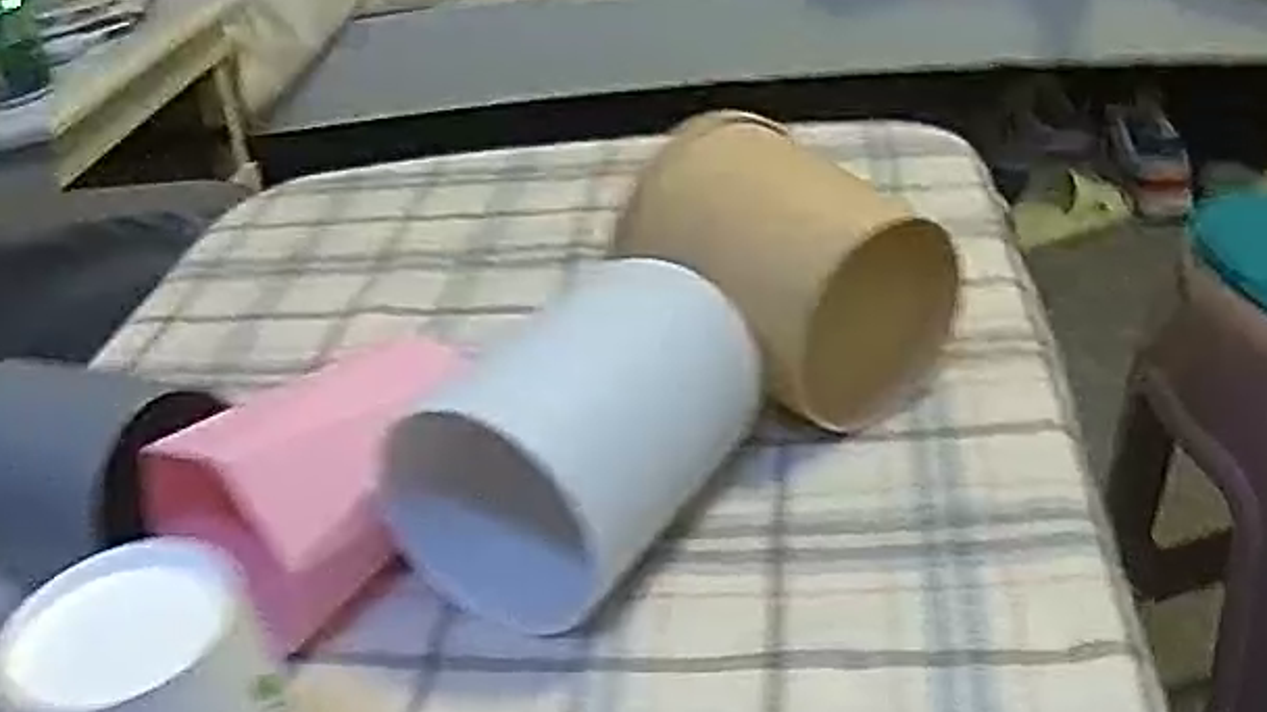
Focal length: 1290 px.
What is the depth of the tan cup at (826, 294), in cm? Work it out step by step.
Real size ≈ 11.2 cm
Edge pixels: (640, 179), (934, 361)
Size in the image = √((934 − 640)² + (361 − 179)²) = 346 px
Distance from the camera = focal length × real size ÷ size in the image = 1290 × 11.2 ÷ 346 = 41.8 cm
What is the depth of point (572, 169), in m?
0.64
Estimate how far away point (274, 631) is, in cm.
33.7
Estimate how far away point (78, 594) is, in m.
0.24
